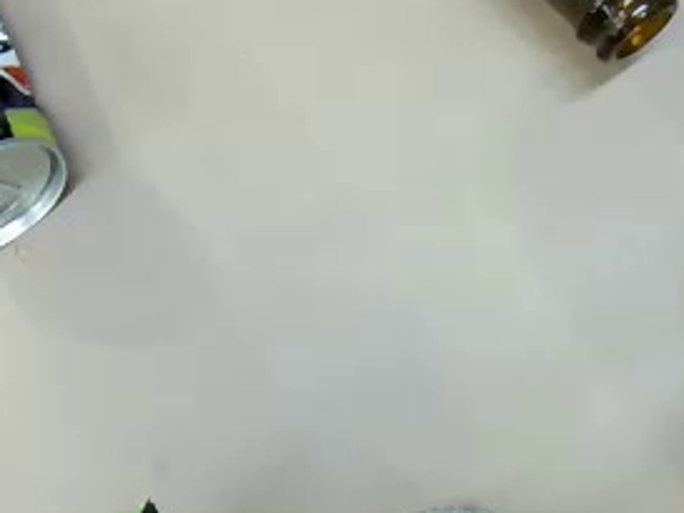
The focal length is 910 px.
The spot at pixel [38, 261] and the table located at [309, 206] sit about eight centimetres from each other.
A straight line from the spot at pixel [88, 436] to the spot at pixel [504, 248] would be thirteen centimetres long.
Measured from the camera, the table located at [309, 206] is twenty-five centimetres away.
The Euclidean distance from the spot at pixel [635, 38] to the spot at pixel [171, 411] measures sixteen centimetres.
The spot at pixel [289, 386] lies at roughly twenty-four centimetres from the camera.
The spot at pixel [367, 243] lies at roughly twenty-four centimetres from the camera.
